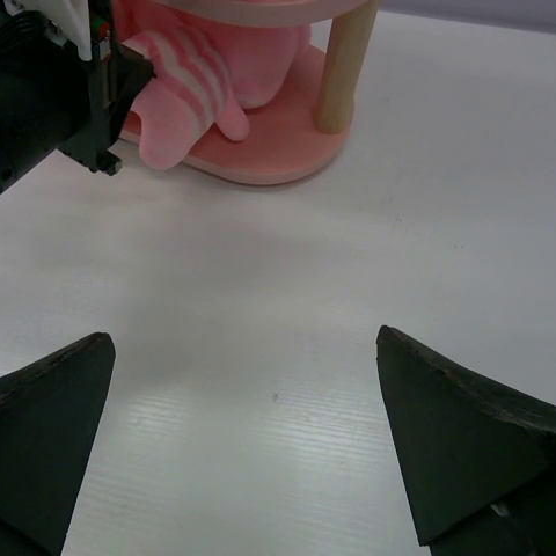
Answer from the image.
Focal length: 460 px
How far apart sideways are the gripper tips and the wooden post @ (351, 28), and in what direction?
7.2 cm right.
How much more must the gripper move forward for its fingers to be level with the wooden post?
26.7 cm.
